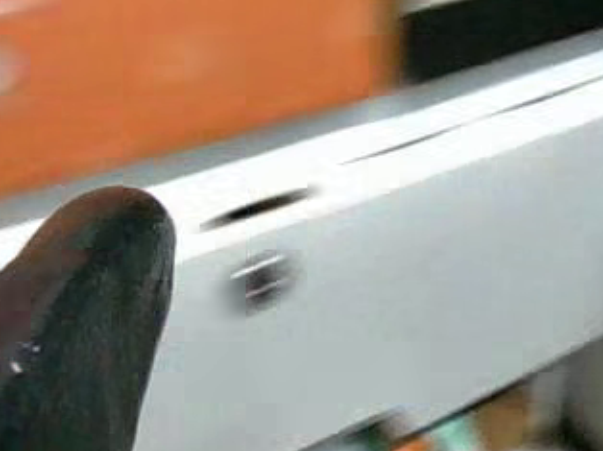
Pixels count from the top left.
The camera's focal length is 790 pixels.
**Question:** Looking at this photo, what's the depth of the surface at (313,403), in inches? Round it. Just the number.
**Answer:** 14

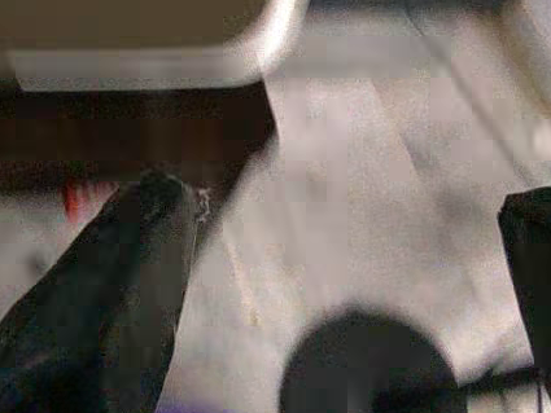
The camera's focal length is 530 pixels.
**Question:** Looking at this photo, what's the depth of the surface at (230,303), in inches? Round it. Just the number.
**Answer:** 30

